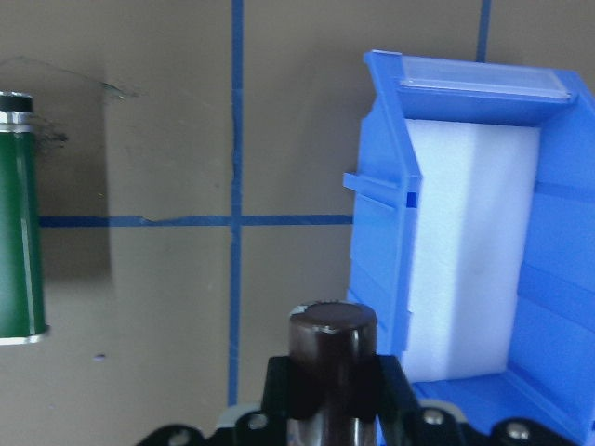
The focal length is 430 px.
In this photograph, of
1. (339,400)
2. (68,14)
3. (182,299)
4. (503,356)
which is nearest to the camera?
(339,400)

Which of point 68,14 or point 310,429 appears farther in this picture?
point 68,14

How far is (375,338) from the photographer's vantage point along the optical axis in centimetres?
14.8

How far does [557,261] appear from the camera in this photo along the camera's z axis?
0.410m

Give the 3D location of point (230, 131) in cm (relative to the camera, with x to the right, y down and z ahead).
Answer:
(-6.5, -8.0, 38.5)

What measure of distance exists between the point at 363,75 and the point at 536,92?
0.151 meters

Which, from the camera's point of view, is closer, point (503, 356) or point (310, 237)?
point (310, 237)

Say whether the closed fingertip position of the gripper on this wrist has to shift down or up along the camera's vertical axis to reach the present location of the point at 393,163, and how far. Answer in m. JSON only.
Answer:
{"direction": "up", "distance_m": 0.102}

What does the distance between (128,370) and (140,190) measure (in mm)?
174

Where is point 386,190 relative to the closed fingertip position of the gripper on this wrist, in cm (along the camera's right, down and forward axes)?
(5.3, -8.3, 16.8)

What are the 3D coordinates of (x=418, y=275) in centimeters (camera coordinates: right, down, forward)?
(11.6, 5.5, 43.0)

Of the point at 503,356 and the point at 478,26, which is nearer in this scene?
the point at 478,26

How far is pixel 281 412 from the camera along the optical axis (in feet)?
0.377

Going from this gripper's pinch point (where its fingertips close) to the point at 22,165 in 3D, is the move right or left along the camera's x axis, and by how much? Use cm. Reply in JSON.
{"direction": "left", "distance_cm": 20.4}

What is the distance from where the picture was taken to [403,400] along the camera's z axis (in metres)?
0.121

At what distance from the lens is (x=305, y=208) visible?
413 millimetres

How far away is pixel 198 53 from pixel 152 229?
0.160 metres

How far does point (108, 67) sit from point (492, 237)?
0.391m

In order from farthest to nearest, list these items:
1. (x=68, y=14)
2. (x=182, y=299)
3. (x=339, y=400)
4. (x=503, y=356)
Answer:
(x=503, y=356) > (x=182, y=299) > (x=68, y=14) > (x=339, y=400)

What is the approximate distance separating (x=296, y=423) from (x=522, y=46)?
444 millimetres

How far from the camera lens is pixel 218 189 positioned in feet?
1.288

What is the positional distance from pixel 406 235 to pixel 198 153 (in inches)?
7.83

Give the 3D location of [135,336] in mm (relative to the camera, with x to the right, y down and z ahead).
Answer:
(-158, 110, 404)

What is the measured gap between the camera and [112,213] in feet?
1.237

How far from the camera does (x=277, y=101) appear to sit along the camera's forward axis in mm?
388

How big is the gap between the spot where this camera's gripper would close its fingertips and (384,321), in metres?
0.181

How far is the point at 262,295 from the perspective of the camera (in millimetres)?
421
